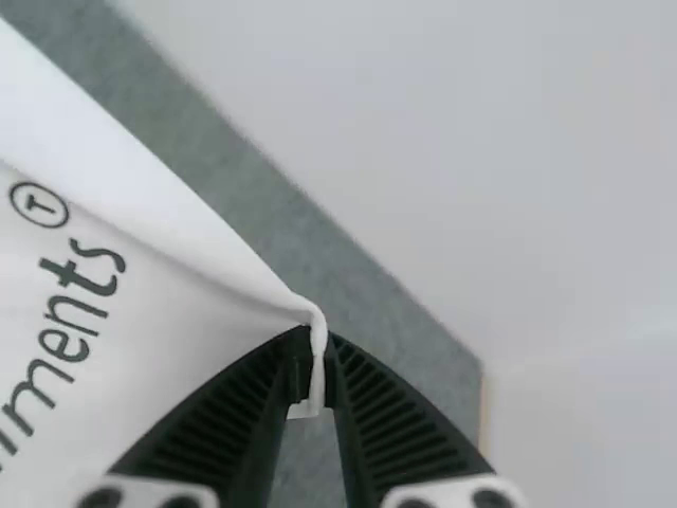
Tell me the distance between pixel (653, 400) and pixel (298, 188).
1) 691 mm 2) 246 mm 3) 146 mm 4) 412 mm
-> 4
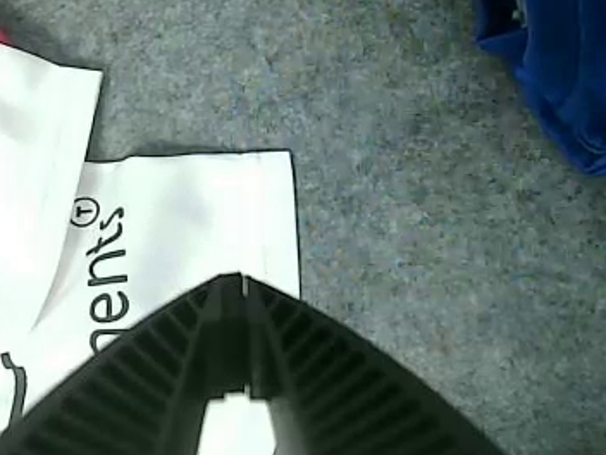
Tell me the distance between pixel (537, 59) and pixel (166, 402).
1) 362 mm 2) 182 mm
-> 2
